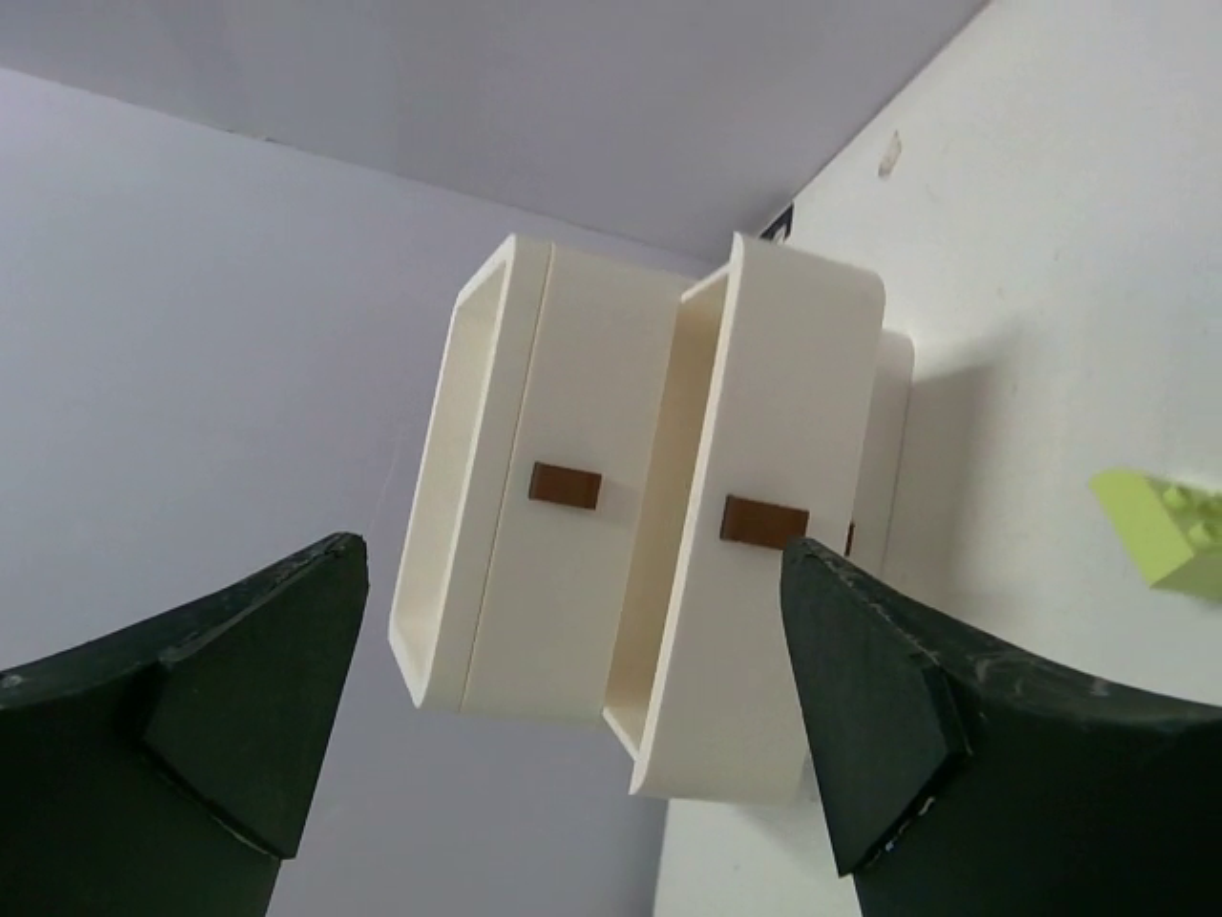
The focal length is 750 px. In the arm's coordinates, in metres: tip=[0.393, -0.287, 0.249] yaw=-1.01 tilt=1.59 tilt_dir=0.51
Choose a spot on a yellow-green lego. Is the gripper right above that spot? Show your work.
Yellow-green lego: pixel (1169, 524)
Spot straight below the gripper: right of the picture
Offset right in the picture ≈ 0.001 m
Offset up in the picture ≈ 0.062 m
Picture right, in the arm's axes = (cos(yaw), sin(yaw)) = (cos(-1.01), sin(-1.01)) = (0.532, -0.847)
Picture up, in the arm's axes = (-sin(yaw), cos(yaw)) = (0.847, 0.532)
Move = offset right × picture right + offset up × picture up = 0.001 × (0.532, -0.847) + 0.062 × (0.847, 0.532) = (0.053, 0.032) m
New position = tip + move = (0.393, -0.287) + (0.053, 0.032) = (0.446, -0.255) m
Distance to move = √(0.053² + 0.032²) = 0.062 m
Lined up (within 0.02 m)? 0.062 ≥ 0.02, so no
